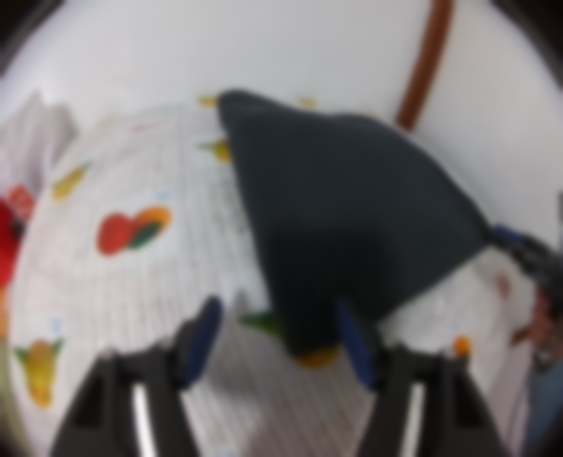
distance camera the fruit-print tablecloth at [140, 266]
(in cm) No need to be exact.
15
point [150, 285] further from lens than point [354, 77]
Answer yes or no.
no
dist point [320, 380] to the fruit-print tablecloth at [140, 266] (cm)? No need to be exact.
16
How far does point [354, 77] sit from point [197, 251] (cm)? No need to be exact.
63
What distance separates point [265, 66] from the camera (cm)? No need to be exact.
38
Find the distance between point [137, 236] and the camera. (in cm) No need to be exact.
17
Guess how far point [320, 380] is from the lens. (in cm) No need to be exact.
12
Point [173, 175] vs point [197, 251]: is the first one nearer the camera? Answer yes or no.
no
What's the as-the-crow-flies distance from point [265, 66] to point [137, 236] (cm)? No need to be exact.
47
